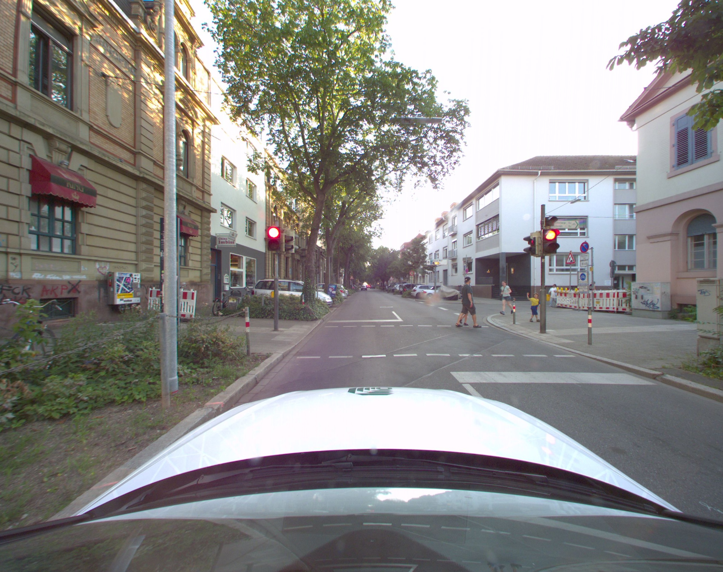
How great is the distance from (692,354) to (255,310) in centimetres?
1216

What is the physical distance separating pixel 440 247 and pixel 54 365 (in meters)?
41.4

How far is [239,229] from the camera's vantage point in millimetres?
18038

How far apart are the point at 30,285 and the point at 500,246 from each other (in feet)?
84.6

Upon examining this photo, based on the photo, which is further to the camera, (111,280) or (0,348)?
(111,280)

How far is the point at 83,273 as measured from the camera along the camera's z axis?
25.9 ft

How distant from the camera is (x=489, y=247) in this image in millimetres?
25248

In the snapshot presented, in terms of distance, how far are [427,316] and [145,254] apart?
11531mm

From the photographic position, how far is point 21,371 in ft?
9.94

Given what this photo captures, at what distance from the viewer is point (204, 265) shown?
1374 cm

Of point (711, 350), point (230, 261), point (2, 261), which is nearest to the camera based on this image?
point (711, 350)

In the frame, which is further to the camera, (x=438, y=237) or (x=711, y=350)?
(x=438, y=237)

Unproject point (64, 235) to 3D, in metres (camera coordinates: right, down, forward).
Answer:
(-8.43, -1.36, 7.55)

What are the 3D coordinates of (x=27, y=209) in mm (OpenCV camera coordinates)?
(-8223, -1804, 6561)

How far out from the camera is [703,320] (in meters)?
4.22

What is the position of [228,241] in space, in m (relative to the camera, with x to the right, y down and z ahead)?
(-7.73, -2.37, 15.19)

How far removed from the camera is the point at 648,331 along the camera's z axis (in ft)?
25.5

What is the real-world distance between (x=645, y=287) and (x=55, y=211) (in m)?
20.0

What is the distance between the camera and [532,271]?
22636 mm

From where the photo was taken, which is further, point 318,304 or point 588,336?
point 318,304

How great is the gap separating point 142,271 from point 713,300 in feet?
50.4

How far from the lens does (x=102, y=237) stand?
855cm

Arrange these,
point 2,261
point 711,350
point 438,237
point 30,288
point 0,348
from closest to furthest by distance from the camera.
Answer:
point 0,348 → point 711,350 → point 2,261 → point 30,288 → point 438,237
